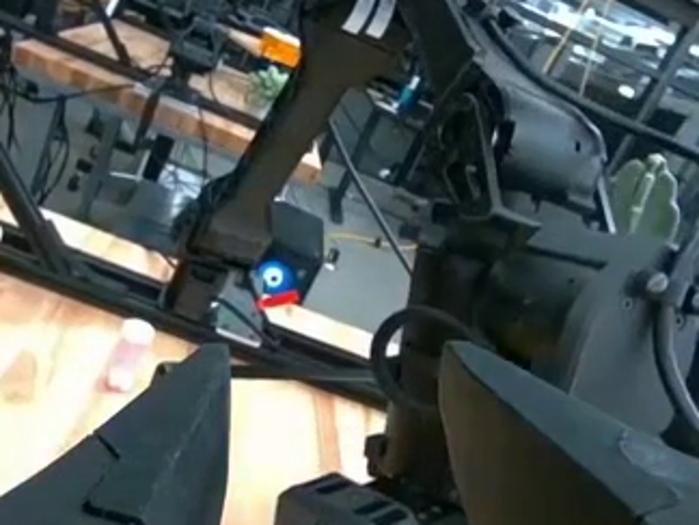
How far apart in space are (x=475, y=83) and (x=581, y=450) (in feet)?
0.920

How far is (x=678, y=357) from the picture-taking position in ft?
0.898

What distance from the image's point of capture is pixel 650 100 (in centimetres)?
478.8

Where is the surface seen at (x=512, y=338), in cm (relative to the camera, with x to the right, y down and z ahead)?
(6.3, 3.0, 28.2)

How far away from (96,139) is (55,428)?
1939mm

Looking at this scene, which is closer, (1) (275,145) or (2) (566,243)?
(2) (566,243)

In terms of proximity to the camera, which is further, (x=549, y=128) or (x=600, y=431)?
(x=549, y=128)

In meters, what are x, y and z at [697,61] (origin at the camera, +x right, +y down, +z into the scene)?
(2.250, -1.305, 4.725)

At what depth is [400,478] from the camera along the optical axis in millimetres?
332

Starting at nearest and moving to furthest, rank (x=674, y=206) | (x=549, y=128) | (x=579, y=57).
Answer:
(x=549, y=128)
(x=674, y=206)
(x=579, y=57)

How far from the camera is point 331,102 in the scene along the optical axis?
579mm

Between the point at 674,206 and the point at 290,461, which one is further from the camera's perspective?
the point at 290,461

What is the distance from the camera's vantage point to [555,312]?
265 mm

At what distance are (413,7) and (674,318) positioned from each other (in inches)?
10.16

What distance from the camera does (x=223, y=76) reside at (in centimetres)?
188.5

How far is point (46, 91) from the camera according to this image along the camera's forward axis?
1574 mm

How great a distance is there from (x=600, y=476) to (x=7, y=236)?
2.398ft

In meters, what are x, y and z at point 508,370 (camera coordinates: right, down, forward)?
(0.021, 0.015, 0.098)

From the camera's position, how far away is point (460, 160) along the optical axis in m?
0.319

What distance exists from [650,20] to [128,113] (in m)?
4.023

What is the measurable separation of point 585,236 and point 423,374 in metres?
0.094

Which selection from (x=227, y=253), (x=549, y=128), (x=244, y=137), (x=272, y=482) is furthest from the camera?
(x=244, y=137)

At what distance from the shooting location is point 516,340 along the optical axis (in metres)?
0.279
